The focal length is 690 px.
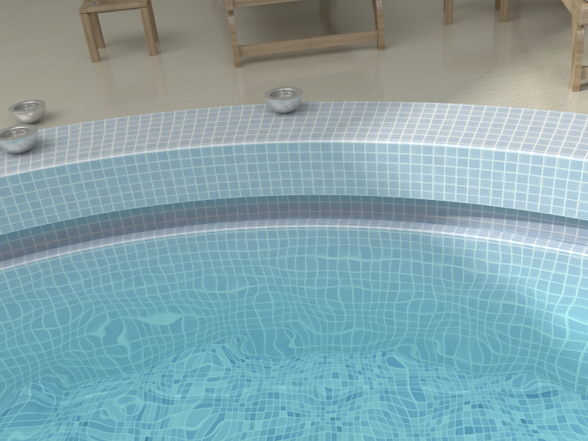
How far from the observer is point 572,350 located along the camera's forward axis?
1.80m

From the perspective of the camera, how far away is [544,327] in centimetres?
188

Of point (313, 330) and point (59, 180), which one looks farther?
point (59, 180)

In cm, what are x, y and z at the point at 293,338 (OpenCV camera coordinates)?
(0, 34, 195)

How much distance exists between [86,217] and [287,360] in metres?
1.05

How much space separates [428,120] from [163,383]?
4.03ft

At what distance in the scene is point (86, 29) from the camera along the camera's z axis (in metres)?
3.44

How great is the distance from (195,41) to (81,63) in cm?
59

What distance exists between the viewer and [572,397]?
5.43 feet

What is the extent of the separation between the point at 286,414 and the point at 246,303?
0.48m

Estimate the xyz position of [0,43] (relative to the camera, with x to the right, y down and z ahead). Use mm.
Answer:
(-1622, -975, 3966)

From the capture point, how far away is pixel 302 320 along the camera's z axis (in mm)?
2019

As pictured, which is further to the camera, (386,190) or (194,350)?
(386,190)

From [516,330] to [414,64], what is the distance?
157cm

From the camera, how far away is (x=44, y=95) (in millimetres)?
3156

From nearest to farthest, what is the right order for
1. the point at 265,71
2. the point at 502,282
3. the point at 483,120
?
the point at 502,282
the point at 483,120
the point at 265,71

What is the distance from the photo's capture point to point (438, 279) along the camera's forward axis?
6.98 ft

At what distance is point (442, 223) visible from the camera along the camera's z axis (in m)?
2.41

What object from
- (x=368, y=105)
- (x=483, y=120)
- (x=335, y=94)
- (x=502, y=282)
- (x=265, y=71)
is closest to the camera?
(x=502, y=282)

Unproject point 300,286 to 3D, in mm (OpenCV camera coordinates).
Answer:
(21, 208, 2168)

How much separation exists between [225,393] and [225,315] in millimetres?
329

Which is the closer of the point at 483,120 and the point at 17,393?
the point at 17,393

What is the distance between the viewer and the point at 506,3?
11.5 feet
